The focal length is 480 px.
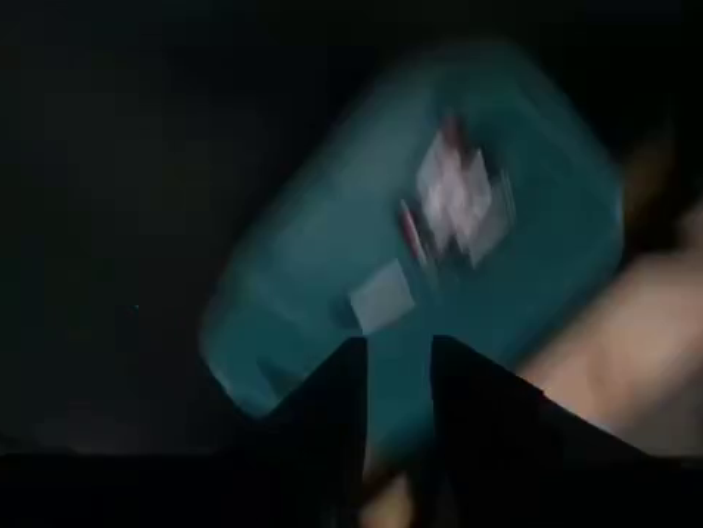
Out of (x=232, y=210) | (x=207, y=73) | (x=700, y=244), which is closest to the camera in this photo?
(x=207, y=73)

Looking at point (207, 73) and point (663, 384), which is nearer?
point (207, 73)

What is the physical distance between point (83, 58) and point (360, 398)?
6.51 inches

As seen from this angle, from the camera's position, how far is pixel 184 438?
0.28 meters

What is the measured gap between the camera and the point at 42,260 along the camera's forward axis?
20.8 centimetres

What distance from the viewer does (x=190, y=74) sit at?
17.6 cm

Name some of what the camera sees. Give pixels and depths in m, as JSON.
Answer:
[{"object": "teal tray", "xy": [425, 251], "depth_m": 0.222}]

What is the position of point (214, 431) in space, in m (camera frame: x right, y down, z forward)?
(-0.080, 0.098, 0.281)

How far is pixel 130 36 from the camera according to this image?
0.549 ft

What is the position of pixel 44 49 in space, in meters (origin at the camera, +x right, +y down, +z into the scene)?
(-0.106, -0.074, 0.166)

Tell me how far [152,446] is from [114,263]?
0.415 ft

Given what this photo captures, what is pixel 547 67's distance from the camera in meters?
0.19

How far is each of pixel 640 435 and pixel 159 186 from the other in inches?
15.32

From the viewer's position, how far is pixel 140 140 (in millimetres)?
187

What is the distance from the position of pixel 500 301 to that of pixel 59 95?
7.44 inches

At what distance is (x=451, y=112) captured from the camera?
193 mm

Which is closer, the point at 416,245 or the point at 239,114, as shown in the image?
the point at 239,114

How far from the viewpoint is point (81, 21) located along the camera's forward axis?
0.535 ft
